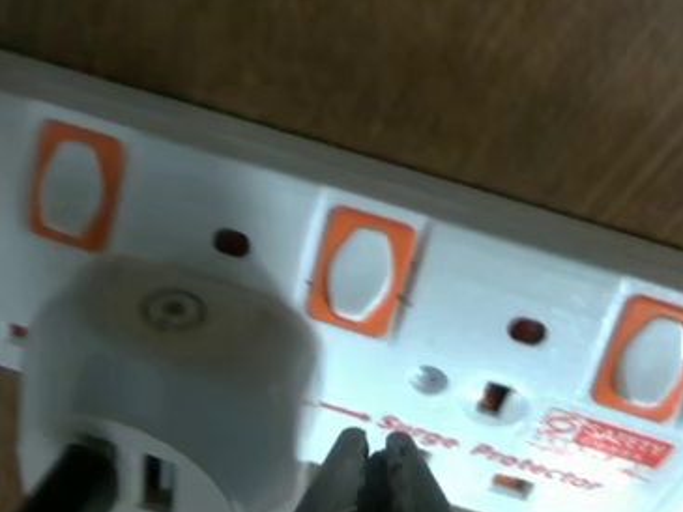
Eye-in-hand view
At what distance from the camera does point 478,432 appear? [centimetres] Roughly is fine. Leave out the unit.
12
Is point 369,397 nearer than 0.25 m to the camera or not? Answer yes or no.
Yes
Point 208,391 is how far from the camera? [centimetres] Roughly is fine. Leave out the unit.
9
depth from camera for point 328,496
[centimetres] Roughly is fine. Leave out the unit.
7
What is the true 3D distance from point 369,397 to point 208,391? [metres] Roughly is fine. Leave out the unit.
0.04
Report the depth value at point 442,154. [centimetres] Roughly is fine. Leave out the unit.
12
